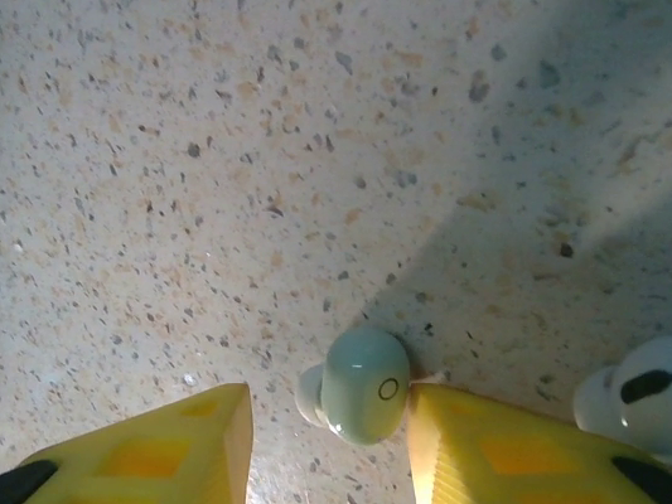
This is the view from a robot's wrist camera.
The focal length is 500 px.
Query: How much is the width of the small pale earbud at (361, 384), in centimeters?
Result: It's about 1.7 cm across.
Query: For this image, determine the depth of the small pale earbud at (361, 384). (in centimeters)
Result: 8.6 cm, roughly.
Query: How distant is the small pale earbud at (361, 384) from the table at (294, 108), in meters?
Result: They're about 0.051 m apart.
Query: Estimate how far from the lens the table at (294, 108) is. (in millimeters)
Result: The camera is 92 mm from the table at (294, 108).
